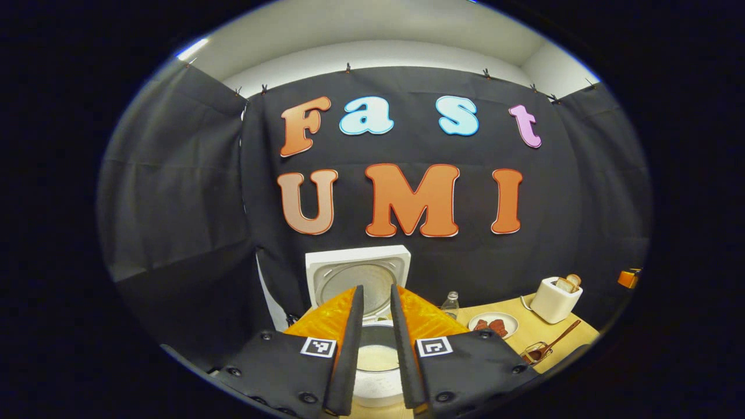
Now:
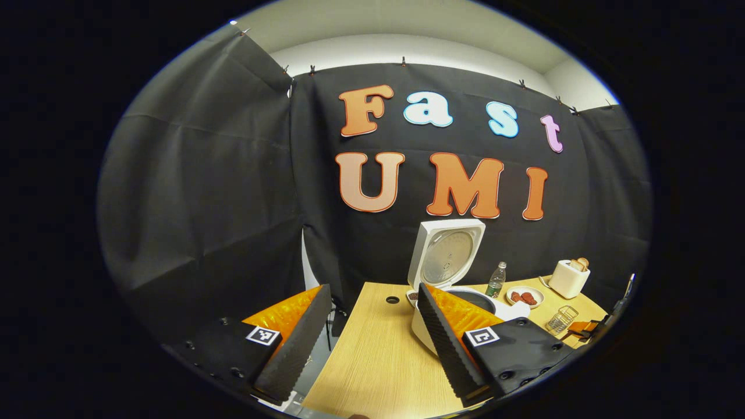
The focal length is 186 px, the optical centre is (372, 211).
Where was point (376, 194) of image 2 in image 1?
[315, 216]
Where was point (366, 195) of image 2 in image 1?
[306, 217]
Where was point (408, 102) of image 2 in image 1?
[346, 112]
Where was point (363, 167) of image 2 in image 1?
[300, 188]
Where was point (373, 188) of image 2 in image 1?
[311, 209]
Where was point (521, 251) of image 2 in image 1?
[492, 271]
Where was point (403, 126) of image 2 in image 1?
[339, 139]
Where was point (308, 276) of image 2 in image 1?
[267, 295]
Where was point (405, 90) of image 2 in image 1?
[344, 99]
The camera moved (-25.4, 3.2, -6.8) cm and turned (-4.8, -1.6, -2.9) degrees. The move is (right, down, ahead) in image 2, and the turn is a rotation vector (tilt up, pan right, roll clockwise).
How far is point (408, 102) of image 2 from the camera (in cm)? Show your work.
Match in image 1: (346, 112)
Lens distortion: too large to triangulate
Depth by eye ≈ 75.9 cm
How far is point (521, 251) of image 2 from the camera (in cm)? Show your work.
Match in image 1: (492, 271)
Lens distortion: too large to triangulate
Depth by eye ≈ 74.6 cm
